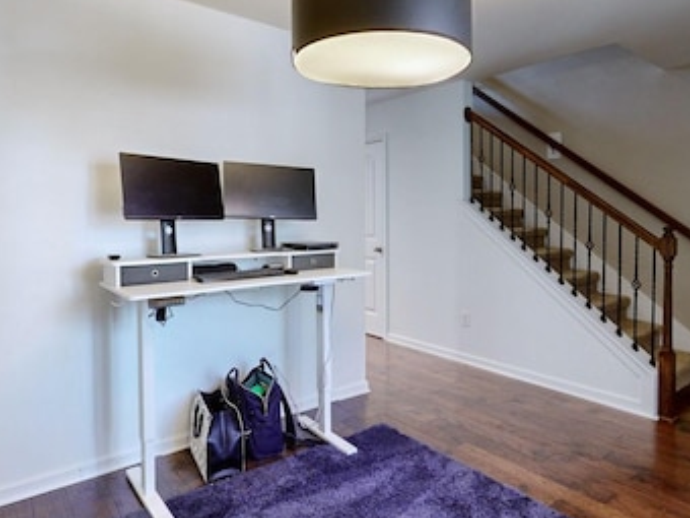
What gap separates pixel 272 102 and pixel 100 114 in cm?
96

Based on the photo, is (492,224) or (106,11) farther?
(492,224)

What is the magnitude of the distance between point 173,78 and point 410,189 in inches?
96.3

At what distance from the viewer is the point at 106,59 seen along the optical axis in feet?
8.16

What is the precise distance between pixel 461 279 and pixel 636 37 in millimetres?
2147

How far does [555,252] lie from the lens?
423 centimetres

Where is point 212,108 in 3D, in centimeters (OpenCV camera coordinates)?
(-72, -84, 283)

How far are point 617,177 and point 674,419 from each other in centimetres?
192

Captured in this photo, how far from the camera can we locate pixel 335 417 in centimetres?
322

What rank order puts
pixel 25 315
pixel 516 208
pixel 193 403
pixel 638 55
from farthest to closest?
pixel 516 208, pixel 638 55, pixel 193 403, pixel 25 315

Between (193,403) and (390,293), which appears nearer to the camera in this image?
(193,403)

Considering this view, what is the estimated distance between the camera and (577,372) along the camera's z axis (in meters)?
3.51

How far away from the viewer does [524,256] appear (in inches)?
149

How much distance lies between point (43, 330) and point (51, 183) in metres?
0.65

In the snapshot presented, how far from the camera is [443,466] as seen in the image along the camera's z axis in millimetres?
2564

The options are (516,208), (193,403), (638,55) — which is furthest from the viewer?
(516,208)

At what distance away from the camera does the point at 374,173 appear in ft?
16.3

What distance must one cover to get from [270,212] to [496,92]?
3.04 m

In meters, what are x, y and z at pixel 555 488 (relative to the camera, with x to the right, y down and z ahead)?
(0.95, 1.02, 2.36)

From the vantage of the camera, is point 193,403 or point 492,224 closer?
point 193,403

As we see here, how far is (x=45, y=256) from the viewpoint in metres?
2.39

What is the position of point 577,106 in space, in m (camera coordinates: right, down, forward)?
(2.01, -1.32, 4.24)

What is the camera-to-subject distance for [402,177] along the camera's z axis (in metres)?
4.66
